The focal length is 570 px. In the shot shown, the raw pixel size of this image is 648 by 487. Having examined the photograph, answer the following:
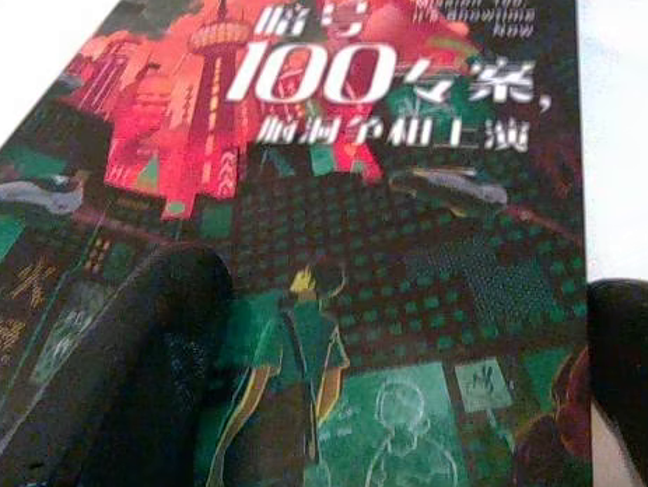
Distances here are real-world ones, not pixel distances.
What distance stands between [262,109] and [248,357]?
0.200ft

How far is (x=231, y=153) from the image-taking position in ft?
0.413

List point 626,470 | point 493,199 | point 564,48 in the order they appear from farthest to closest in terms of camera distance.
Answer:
point 564,48 > point 493,199 > point 626,470

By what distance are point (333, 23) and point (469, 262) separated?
0.257 ft

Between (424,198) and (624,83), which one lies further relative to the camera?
(624,83)

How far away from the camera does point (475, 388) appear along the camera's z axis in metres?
0.089

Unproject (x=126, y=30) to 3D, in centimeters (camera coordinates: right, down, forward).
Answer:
(-5.5, -6.0, 16.3)

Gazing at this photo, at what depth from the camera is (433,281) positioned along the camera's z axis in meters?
0.100

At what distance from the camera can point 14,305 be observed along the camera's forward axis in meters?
0.109

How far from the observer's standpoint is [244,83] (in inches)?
5.45

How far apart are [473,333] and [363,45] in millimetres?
79

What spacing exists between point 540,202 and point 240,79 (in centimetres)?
7.8

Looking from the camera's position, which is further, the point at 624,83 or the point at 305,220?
the point at 624,83

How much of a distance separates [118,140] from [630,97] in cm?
12.1

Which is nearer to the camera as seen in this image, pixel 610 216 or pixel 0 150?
pixel 610 216

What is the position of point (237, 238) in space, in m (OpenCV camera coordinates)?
(-0.017, -0.001, 0.113)

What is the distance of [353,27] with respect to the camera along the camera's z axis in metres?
0.143

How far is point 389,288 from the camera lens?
3.96 inches

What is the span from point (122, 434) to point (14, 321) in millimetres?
56

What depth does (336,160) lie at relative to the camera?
0.119 metres

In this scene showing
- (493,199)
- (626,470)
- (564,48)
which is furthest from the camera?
(564,48)

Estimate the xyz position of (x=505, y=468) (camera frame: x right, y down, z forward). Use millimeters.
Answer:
(27, 33, 82)

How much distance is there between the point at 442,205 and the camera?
0.353ft
